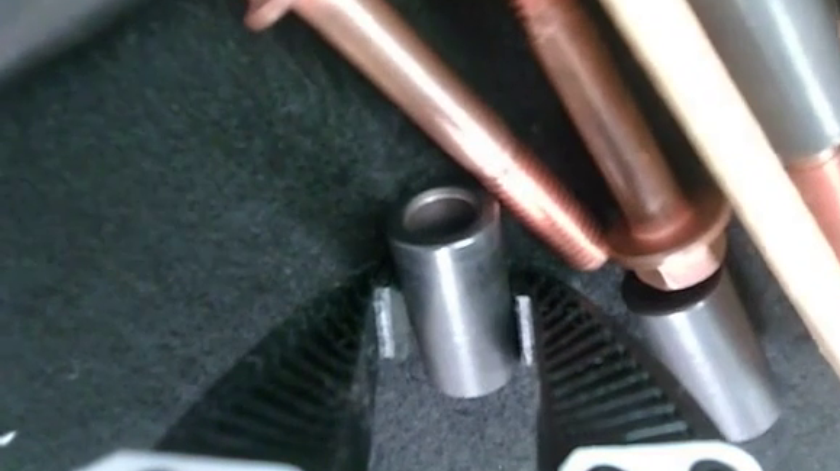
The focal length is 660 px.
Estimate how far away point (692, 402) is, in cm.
8.9
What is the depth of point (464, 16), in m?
0.11
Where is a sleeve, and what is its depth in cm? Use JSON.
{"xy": [443, 249], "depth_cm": 10.8}
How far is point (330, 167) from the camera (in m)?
0.12
